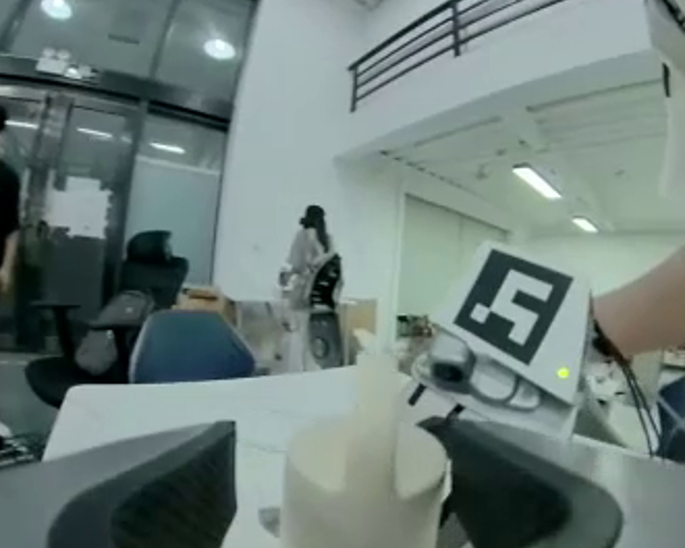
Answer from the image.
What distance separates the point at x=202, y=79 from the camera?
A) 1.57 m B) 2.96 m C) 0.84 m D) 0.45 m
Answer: B) 2.96 m
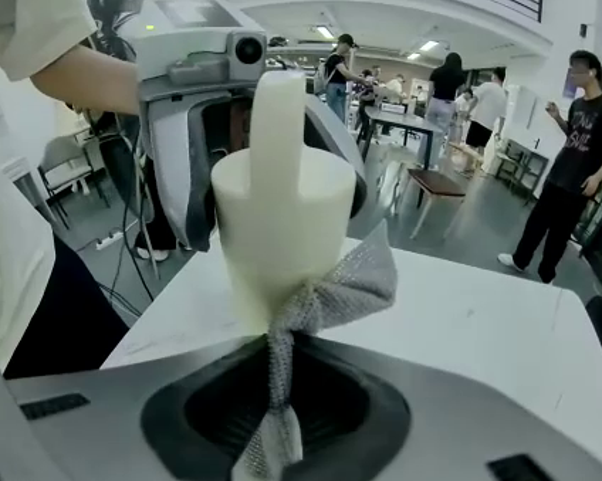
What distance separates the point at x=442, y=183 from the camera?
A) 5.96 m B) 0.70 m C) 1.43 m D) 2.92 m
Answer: C) 1.43 m
